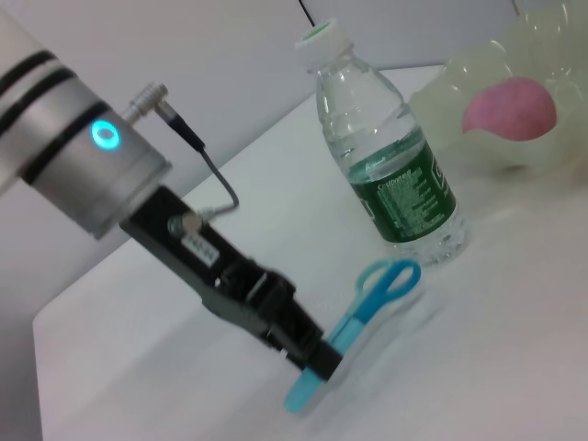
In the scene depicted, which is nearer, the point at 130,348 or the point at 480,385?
the point at 480,385

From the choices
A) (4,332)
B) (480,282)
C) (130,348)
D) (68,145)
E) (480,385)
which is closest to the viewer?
(68,145)

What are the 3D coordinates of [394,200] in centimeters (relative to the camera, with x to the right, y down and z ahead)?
(6.3, -1.4, 36.8)

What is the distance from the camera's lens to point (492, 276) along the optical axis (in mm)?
360

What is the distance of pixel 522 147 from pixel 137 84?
0.601 meters

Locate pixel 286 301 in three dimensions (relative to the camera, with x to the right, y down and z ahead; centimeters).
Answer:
(-0.8, 4.4, 30.4)

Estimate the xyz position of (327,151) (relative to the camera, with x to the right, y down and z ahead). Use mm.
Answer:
(34, -87, 685)

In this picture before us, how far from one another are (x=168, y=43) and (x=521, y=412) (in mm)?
712

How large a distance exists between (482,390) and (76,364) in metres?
0.446

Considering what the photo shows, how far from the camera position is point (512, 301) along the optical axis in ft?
1.095

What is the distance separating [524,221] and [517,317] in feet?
0.293

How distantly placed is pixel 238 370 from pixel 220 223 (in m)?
0.289

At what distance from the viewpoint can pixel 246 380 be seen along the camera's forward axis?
0.411m

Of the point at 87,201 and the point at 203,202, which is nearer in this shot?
the point at 87,201

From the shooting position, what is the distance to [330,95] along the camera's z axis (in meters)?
0.351

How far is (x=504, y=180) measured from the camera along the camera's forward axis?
0.436m

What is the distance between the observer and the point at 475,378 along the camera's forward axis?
304 mm

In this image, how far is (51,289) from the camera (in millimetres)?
812

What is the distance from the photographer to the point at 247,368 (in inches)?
16.62

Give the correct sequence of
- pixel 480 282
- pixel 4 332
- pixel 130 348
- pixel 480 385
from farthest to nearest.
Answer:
1. pixel 4 332
2. pixel 130 348
3. pixel 480 282
4. pixel 480 385

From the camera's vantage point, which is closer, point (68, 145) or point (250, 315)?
point (68, 145)

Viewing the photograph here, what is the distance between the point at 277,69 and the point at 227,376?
23.16 inches

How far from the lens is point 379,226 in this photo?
39.4cm
